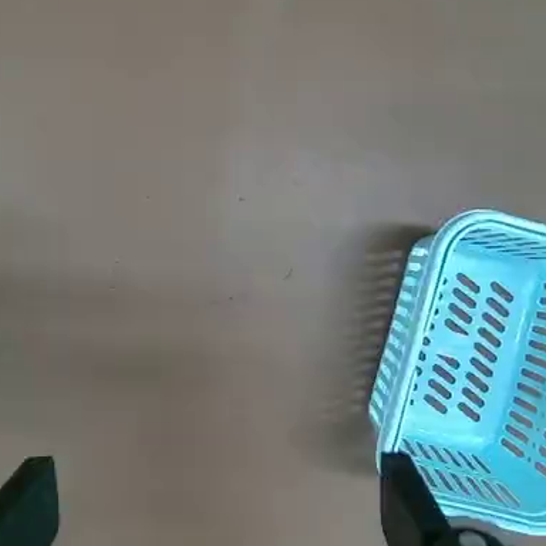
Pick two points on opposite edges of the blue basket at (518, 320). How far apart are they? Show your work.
Actual size ≈ 26.8 cm
Opposite edges: (465, 515), (543, 224)
Size in the image = √((543 − 465)² + (515 − 224)²) = 301 px
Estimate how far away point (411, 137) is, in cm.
62.9
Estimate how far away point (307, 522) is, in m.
0.646
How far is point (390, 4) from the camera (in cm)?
62.2
